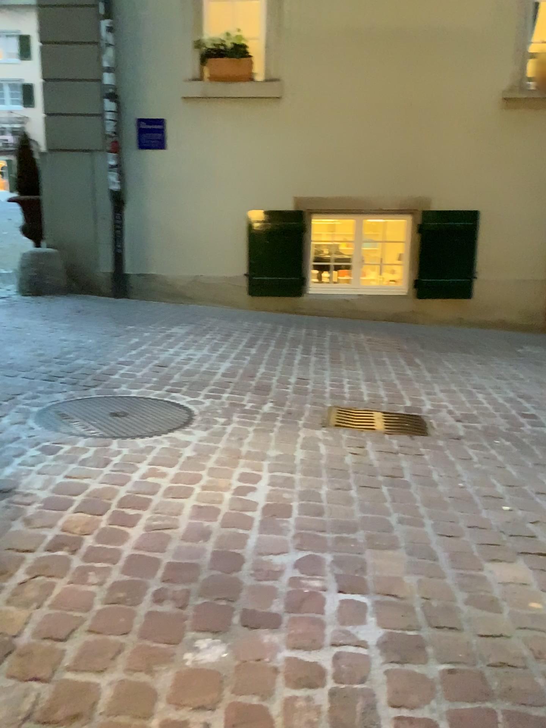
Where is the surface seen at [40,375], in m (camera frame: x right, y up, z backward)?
(-1.29, -0.11, -3.35)

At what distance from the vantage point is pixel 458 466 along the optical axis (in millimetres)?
2416

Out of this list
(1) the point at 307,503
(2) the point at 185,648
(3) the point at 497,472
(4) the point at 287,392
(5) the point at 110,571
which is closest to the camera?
(2) the point at 185,648

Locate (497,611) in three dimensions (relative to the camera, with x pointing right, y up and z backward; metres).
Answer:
(0.55, -0.62, -1.46)

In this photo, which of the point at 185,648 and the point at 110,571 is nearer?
the point at 185,648

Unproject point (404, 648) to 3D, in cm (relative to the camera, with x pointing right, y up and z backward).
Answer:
(29, -63, -131)

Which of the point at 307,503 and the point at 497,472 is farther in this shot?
the point at 497,472

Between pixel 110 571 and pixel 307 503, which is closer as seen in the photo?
pixel 110 571

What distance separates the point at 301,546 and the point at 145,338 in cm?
303

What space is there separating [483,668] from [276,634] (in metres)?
0.44

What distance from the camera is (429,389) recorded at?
3.60 metres

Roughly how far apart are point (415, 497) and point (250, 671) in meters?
1.02

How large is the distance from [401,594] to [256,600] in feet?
1.19

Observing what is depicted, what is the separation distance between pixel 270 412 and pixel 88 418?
2.83ft

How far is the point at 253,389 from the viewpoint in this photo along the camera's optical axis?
3.36m

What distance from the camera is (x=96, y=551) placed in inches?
64.2

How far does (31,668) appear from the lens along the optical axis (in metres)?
1.23

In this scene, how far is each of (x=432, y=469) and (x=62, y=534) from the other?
1.40 metres

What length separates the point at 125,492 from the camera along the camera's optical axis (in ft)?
6.47

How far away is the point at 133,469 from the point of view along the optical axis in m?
2.15

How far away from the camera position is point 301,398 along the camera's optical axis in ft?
10.8

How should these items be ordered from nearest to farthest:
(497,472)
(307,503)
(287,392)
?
1. (307,503)
2. (497,472)
3. (287,392)

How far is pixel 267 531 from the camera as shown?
5.83ft
